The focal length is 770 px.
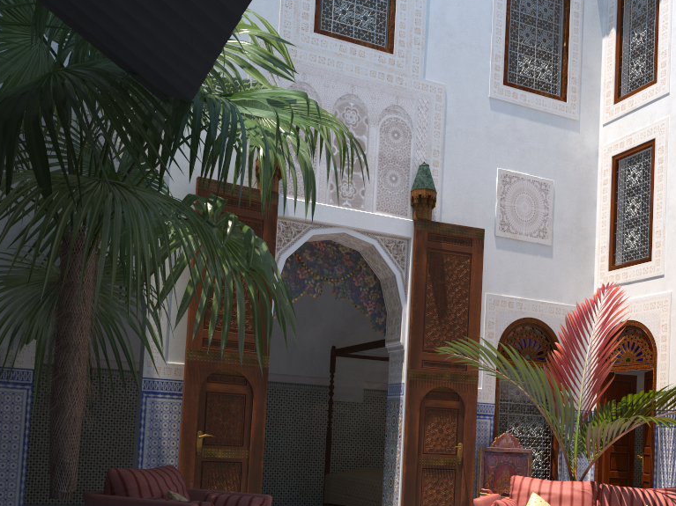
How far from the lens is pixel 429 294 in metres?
5.80

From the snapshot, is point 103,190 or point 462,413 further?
point 462,413

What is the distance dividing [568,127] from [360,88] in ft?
6.28

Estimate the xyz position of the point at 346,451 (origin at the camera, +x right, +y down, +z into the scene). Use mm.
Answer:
(94, 2184, 8311)

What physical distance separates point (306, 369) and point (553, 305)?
302 centimetres

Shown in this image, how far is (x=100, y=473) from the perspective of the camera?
7284mm

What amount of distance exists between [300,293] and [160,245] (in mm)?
1376

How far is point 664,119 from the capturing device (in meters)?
6.16

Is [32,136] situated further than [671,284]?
No

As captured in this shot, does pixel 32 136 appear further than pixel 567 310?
No

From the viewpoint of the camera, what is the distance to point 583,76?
22.6 feet

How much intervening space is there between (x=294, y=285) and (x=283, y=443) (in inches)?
114

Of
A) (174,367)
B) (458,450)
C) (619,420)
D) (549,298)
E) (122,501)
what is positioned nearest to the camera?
(122,501)

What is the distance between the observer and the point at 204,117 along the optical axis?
3.81m

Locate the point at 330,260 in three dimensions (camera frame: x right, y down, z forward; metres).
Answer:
(-0.06, 0.06, 5.93)

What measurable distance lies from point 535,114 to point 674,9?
1.25 meters

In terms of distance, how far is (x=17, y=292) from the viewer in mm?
4532

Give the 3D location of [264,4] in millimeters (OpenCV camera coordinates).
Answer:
(-508, -1706, 5807)

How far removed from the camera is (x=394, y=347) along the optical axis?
5.87 meters

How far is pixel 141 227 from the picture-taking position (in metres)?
2.86

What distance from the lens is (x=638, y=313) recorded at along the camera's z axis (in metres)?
6.01

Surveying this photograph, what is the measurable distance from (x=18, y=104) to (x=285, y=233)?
271 centimetres

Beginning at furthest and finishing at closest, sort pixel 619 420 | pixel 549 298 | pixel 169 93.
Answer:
pixel 549 298 > pixel 619 420 > pixel 169 93
